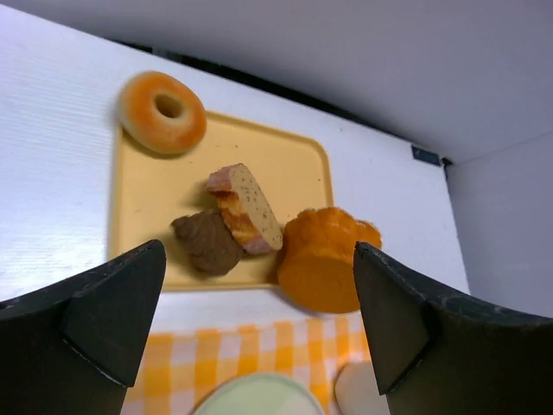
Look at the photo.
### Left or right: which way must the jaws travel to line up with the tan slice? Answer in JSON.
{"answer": "left"}

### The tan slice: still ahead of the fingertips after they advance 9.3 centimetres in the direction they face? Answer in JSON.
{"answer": true}

